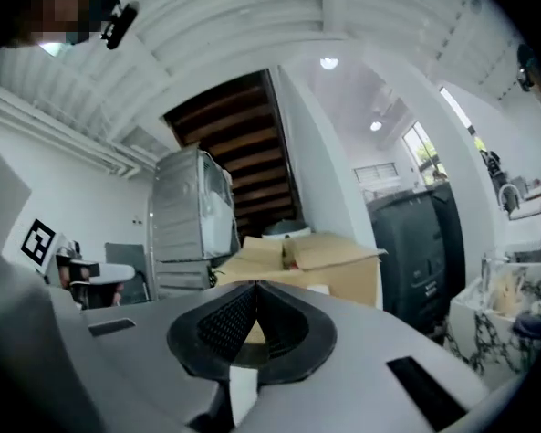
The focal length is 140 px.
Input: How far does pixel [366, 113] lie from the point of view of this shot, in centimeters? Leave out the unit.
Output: 357.6
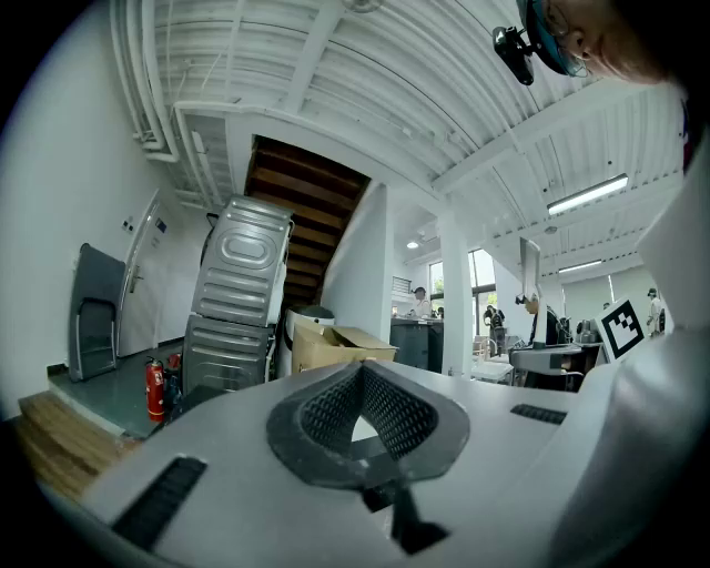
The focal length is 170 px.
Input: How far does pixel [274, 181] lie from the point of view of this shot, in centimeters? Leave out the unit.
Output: 147.6
